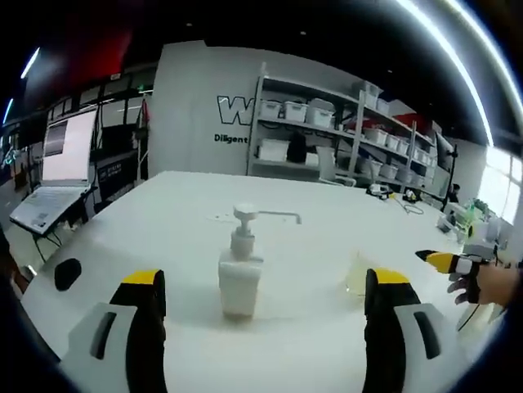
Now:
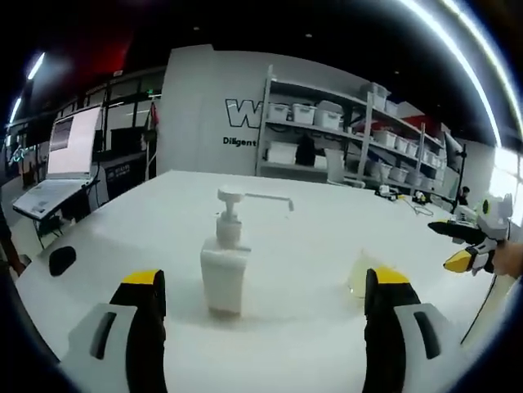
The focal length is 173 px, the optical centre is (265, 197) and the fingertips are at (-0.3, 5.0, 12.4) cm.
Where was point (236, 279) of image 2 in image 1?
[251, 287]
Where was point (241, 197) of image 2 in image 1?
[255, 215]
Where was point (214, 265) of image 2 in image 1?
[231, 276]
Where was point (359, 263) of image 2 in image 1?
[356, 263]
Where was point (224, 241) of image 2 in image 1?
[238, 253]
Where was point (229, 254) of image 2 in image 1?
[243, 265]
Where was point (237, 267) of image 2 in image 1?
[252, 277]
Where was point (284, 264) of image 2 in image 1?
[286, 267]
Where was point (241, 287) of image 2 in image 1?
[255, 295]
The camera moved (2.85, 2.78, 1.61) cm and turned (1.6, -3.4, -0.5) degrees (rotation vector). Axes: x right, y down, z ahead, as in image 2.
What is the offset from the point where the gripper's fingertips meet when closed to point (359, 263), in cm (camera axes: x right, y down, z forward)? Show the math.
Match in image 1: (356, 263)
Lens distortion: too large to triangulate
Depth ≈ 28.5 cm
Right of the camera ≈ 18.3 cm
Down from the camera ≈ 12.9 cm
From the fingertips = (right, down, depth) − fingertips = (18.3, 12.9, 28.5) − (-0.3, 5.0, 12.4) = (18.6, 7.9, 16.1) cm
Between the fingers? no
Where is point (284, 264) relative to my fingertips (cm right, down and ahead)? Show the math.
Match in image 1: (286, 267)
Lens distortion: small
Without the rotation = (286, 267) rotated by (-1.6, 3.4, 0.5) degrees = (296, 274)
Disparity in x = 296 − 284 = 12 px
Pixels from centre = 296 − 265 = 31 px
Depth = (focal length × move right − pixels from centre × move ahead) / disparity = (173 × 2.85 − 31 × 1.61) / 12 = (493.05 − 49.91) / 12 = 443.14 / 12 = 36.9 cm
Right of the camera ≈ 4.4 cm
Down from the camera ≈ 15.2 cm
From the fingertips = (right, down, depth) − fingertips = (4.4, 15.2, 36.9) − (-0.3, 5.0, 12.4) = (4.7, 10.2, 24.5) cm
Between the fingers? no
